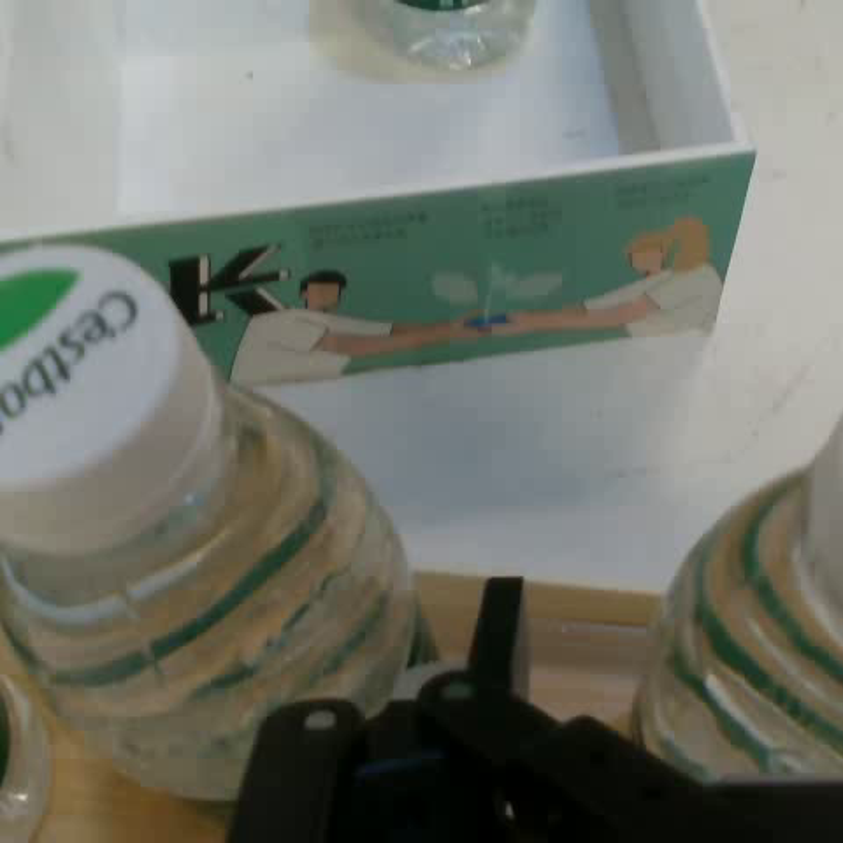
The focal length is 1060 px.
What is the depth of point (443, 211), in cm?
27.8
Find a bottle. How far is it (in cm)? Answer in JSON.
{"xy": [204, 575], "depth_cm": 13.7}
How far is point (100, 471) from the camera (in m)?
0.11
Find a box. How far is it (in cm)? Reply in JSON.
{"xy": [345, 209], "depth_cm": 27.2}
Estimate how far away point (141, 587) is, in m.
0.13
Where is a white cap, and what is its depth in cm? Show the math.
Location: (111, 417)
Edge pixels: (110, 253), (110, 547)
Apparent size = 547 - 253 = 294 px
Physical size ~ 3.3 cm
Distance = focal length * physical size / apparent size = 1060 * 3.3 / 294 = 11.9 cm
